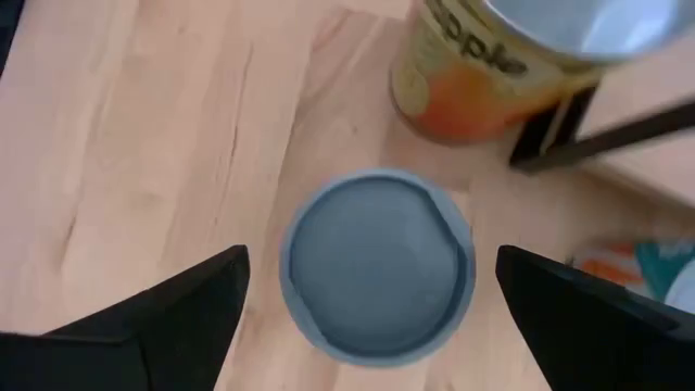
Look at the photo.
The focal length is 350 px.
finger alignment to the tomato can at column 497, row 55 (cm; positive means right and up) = (+2.8, +5.8)
